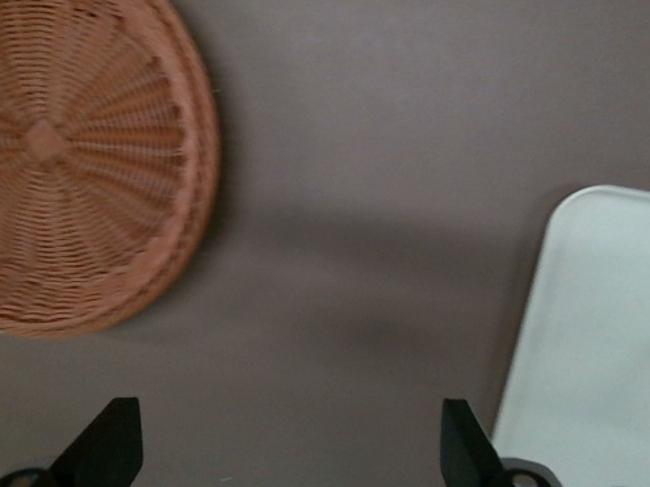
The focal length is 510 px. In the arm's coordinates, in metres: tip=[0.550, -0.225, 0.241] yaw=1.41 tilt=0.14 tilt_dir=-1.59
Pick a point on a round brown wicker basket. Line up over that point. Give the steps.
Round brown wicker basket: at (65, 135)
Spot straight below the gripper: (357, 253)
Gap right in the image ≈ -0.225 m
Gap up in the image ≈ 0.091 m
Image right, in the arm's axes = (cos(yaw), sin(yaw)) = (cos(1.41), sin(1.41)) = (0.160, 0.987)
Image up, in the arm's axes = (-sin(yaw), cos(yaw)) = (-0.987, 0.160)
Move = gap right × image right + gap up × image up = -0.225 × (0.160, 0.987) + 0.091 × (-0.987, 0.160) = (-0.126, -0.208) m
Target = tip + move = (0.550, -0.225) + (-0.126, -0.208) = (0.424, -0.433) m
Distance to move = √((-0.126)² + (-0.208)²) = 0.243 m
Lined up to begin with (within 0.02 m)? 0.243 ≥ 0.02, so no
